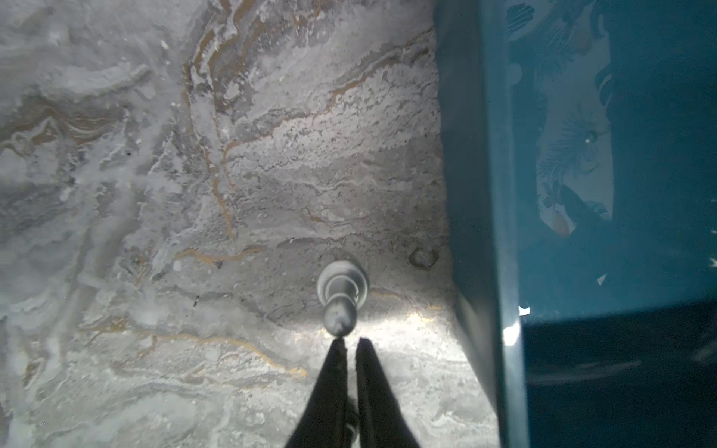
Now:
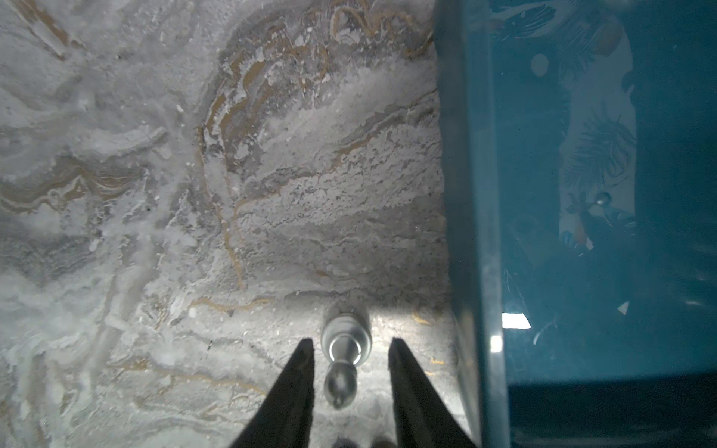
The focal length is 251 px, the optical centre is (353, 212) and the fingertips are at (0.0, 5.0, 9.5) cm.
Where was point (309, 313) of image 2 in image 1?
[303, 262]
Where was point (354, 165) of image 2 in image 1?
[350, 105]
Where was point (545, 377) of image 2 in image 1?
[540, 315]
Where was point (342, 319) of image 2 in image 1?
[338, 265]
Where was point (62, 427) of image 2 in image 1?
[26, 401]
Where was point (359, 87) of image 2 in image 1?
[355, 25]
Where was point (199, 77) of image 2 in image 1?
[186, 12]
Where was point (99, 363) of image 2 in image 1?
[70, 326]
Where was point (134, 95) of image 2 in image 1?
[114, 29]
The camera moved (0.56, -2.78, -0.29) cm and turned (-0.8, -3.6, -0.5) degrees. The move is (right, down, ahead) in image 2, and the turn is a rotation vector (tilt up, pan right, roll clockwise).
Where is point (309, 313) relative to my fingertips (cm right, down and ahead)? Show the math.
Same point in image 1: (303, 262)
Lens distortion: small
With the camera's turn undone = (303, 262) rotated by (0.8, 3.6, 0.5) degrees = (319, 257)
Shift in y = 257 - 313 = -56 px
Pixels from centre = 257 - 212 = 45 px
Depth = (focal length * move down - pixels from centre * move ahead) / shift = (251 * (-2.78) - 45 * (-0.29)) / (-56) = (-697.78 - (-13.05)) / (-56) = -684.73 / (-56) = 12.2 cm
Right of the camera: about -2.2 cm
Down from the camera: about 4.6 cm
Offset = (right, down, depth) - fingertips = (-2.2, 4.6, 12.2) - (0.0, 5.0, 9.5) = (-2.2, -0.4, 2.7) cm
Would the fingertips close on that exact spot? no
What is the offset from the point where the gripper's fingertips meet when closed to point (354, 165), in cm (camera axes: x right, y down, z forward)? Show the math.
Same point in image 1: (350, 105)
Lens distortion: small
With the camera's turn undone = (350, 105) rotated by (0.8, 3.6, 0.5) degrees = (367, 101)
Shift in y = 101 - 165 = -64 px
Pixels from centre = 101 - 212 = -111 px
Depth = (focal length * move down - pixels from centre * move ahead) / shift = (251 * (-2.78) - (-111) * (-0.29)) / (-64) = (-697.78 - 32.19) / (-64) = -729.97 / (-64) = 11.4 cm
Right of the camera = (x - centre x) * depth / focal length = (354 - 353) * 11.4 / 251 = 0.0 cm
Down from the camera = (y - centre y) * depth / focal length = (165 - 212) * 11.4 / 251 = -2.1 cm
Offset = (right, down, depth) - fingertips = (0.0, -2.1, 11.4) - (0.0, 5.0, 9.5) = (0.0, -7.1, 1.9) cm
Would the fingertips close on that exact spot? no
